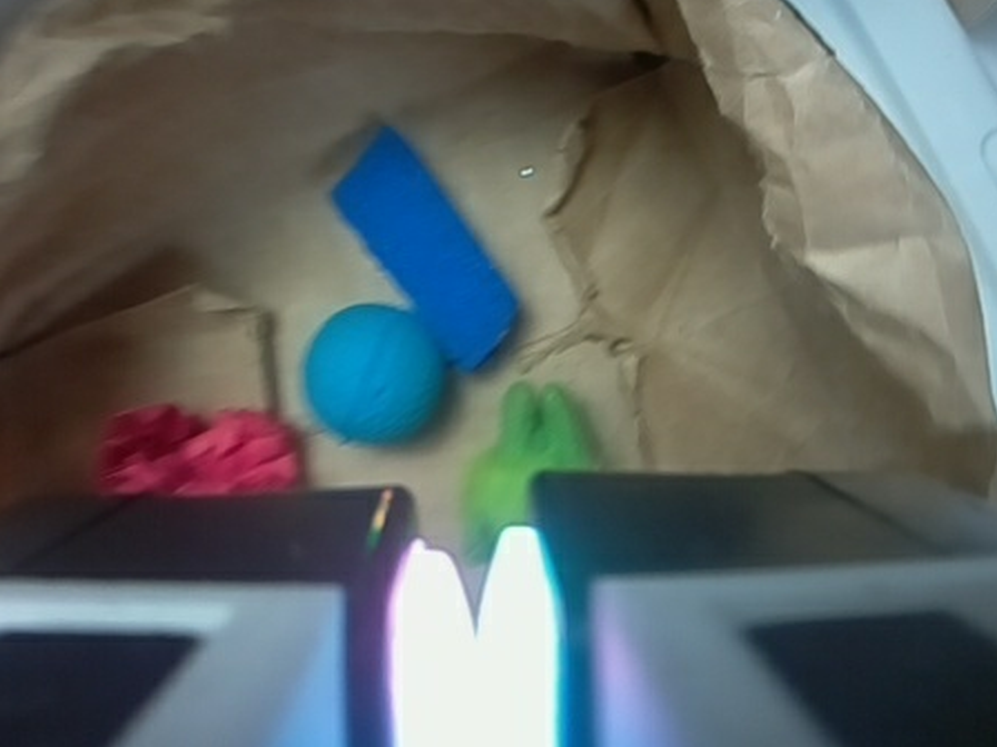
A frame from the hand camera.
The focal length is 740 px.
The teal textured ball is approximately 0.037 m in width.
